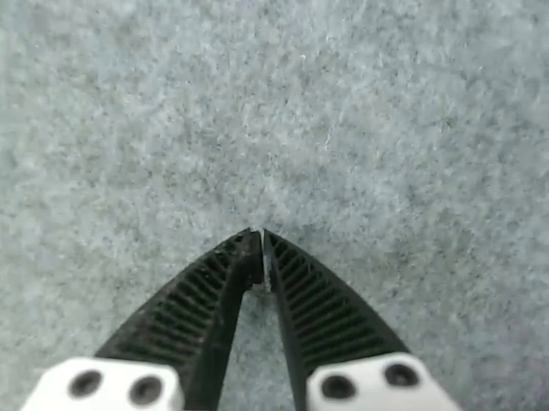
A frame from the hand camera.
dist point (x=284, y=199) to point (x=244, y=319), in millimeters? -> 43 mm
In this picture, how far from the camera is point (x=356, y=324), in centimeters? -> 9.1 cm
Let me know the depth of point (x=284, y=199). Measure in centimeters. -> 13.3 cm
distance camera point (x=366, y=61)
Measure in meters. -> 0.134 m
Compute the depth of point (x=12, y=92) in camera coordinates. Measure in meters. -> 0.122 m
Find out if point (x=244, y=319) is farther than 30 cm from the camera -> Nope
